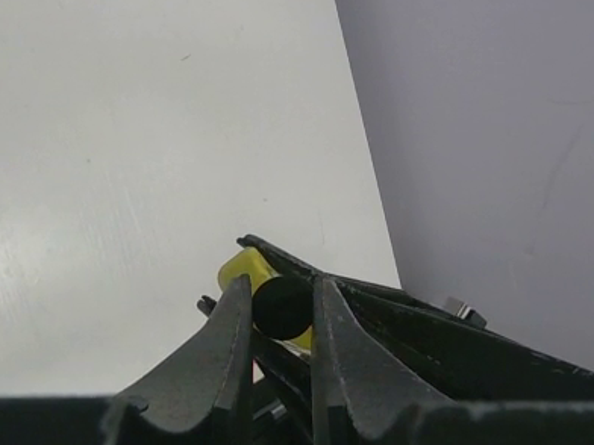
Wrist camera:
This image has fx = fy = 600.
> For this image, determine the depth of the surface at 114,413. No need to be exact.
about 34 millimeters
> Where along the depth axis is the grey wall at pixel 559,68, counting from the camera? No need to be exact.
about 697 millimeters
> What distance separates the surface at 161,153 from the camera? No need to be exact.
about 571 millimeters
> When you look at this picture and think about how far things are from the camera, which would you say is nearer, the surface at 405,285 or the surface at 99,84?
the surface at 99,84
